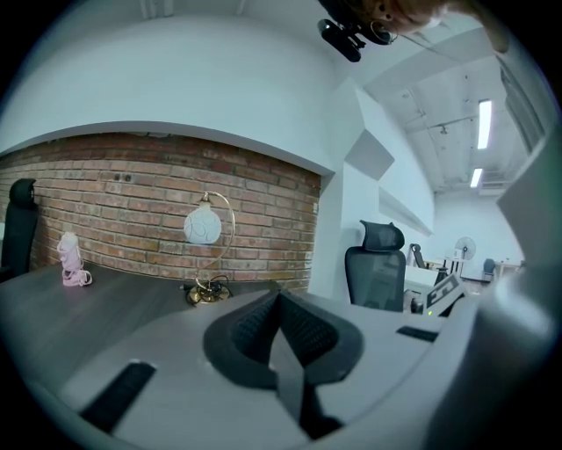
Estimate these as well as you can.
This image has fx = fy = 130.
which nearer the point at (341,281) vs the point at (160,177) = The point at (160,177)
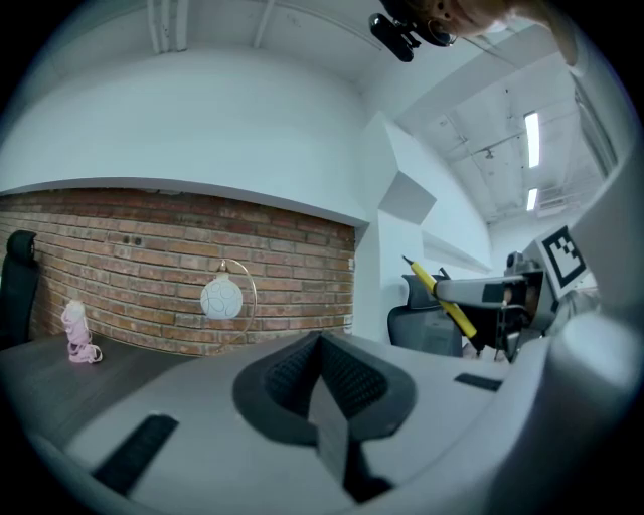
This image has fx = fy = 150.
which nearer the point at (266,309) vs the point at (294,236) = The point at (266,309)
